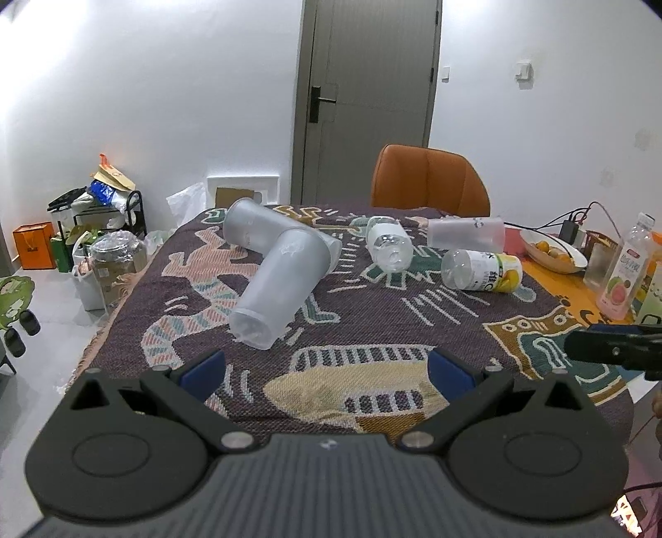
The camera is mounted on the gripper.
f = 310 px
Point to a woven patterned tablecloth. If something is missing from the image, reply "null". (372, 327)
